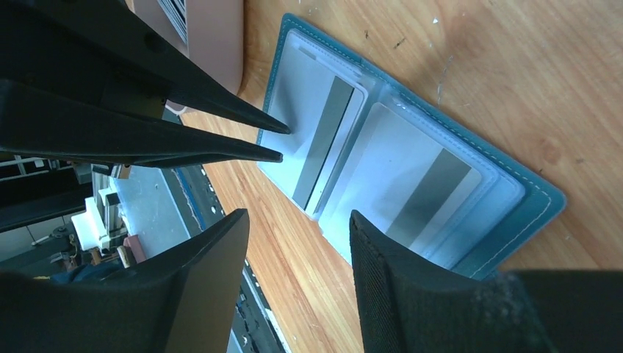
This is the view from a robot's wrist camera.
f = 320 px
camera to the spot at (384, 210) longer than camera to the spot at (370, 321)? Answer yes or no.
yes

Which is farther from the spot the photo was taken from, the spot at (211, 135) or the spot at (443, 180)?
spot at (211, 135)

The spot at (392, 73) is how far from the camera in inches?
5.6

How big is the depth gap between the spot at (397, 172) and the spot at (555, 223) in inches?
1.2

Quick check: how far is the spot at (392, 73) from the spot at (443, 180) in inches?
2.1

